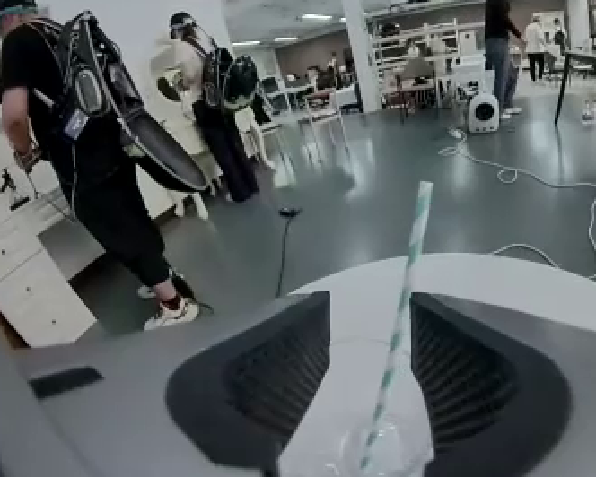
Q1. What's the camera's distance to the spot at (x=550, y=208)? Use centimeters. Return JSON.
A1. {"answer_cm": 104}

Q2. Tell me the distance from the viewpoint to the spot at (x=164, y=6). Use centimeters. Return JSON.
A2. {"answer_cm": 196}

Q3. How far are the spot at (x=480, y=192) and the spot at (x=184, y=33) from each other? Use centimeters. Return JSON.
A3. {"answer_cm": 242}

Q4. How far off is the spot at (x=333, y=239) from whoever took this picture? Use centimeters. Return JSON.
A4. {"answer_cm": 159}

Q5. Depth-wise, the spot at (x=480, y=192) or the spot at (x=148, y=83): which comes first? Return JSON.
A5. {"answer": "spot at (x=480, y=192)"}

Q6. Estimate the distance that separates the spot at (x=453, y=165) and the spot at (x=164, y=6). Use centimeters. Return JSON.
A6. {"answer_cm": 305}

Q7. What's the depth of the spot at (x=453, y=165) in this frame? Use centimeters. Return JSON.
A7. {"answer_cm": 179}

